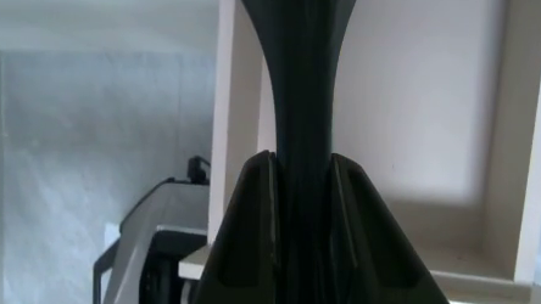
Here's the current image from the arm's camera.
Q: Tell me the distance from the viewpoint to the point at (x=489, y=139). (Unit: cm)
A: 49.6 centimeters
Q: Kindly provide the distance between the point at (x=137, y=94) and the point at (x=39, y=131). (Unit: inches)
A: 12.8 inches
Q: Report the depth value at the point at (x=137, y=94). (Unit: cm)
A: 101.7 centimeters
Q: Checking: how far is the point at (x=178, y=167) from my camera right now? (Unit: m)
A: 1.007 meters
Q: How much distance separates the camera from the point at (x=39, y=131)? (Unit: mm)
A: 1099 millimeters
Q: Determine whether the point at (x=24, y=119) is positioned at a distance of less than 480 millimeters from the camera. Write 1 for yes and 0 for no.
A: 0
